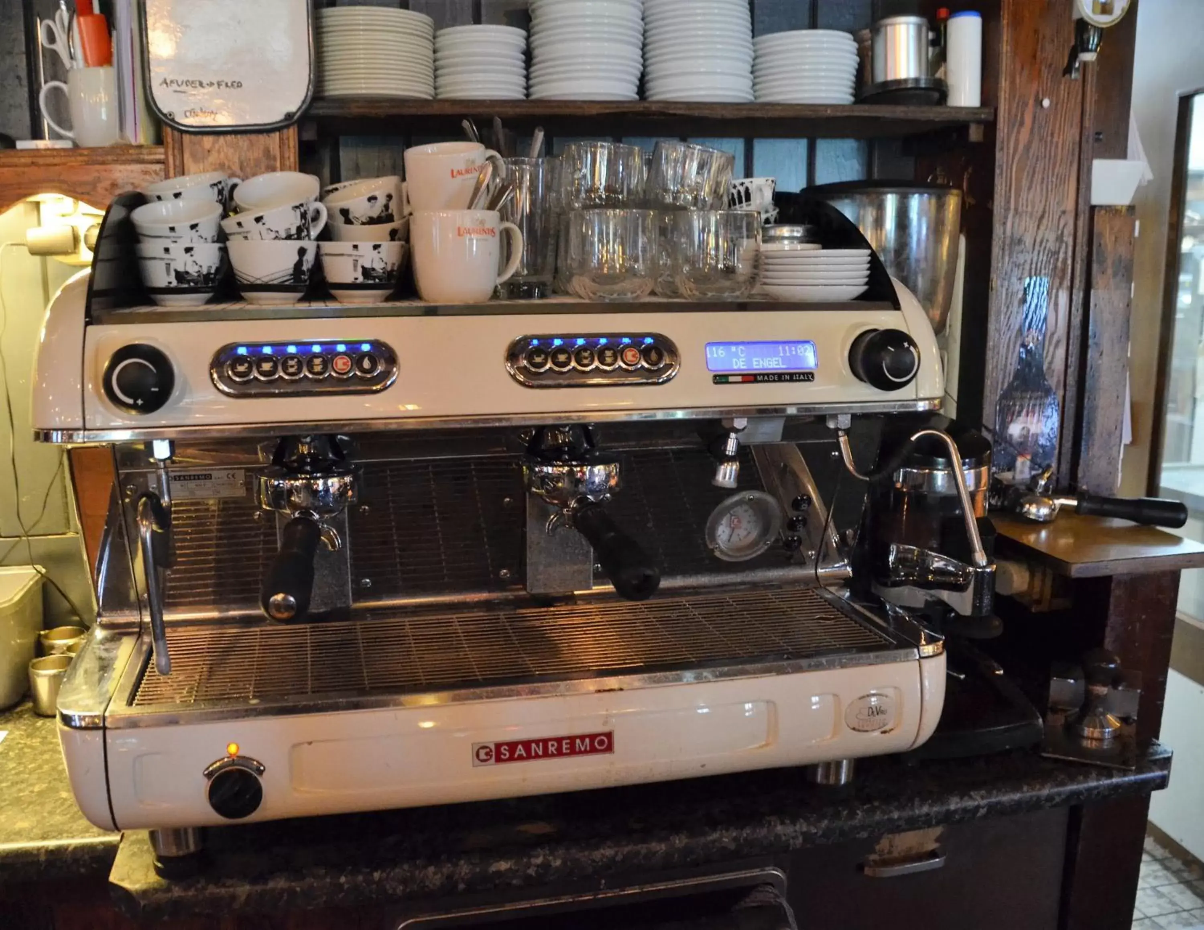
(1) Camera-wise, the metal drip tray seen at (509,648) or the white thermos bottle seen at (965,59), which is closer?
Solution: The metal drip tray
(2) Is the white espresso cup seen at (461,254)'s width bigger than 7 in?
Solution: No
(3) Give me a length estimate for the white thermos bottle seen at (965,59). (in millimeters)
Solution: 105 mm
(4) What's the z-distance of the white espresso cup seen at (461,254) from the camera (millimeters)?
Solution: 1408 mm
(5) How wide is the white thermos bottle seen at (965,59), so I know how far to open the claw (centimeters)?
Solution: 4 cm
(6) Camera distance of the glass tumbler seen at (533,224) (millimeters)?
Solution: 1546 mm
